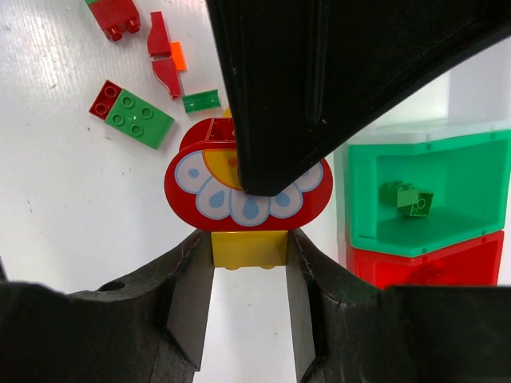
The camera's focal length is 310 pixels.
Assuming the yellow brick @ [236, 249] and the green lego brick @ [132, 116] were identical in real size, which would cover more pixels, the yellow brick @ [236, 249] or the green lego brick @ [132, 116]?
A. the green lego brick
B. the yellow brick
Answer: B. the yellow brick
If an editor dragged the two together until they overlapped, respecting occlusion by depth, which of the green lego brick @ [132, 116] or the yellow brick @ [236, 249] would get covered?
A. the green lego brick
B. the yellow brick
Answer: A. the green lego brick
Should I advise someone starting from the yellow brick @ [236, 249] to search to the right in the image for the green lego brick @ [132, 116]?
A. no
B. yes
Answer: A. no
